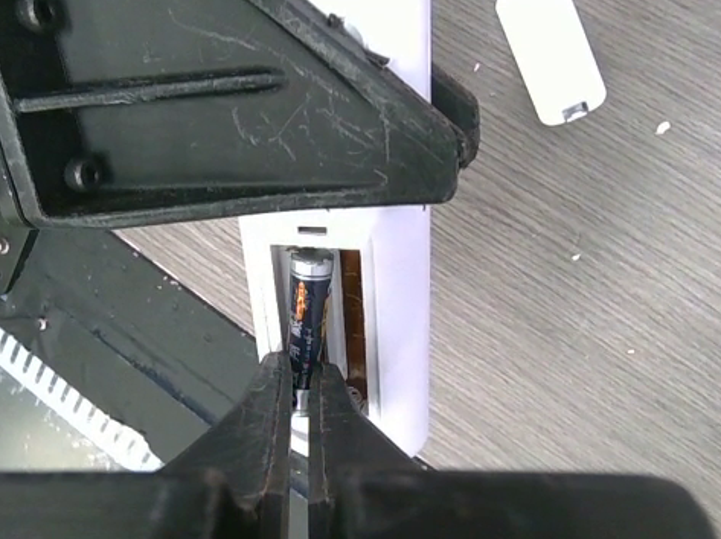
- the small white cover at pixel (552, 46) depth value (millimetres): 257
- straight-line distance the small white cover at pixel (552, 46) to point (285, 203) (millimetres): 189
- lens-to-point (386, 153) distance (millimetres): 109
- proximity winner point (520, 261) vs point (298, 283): point (298, 283)
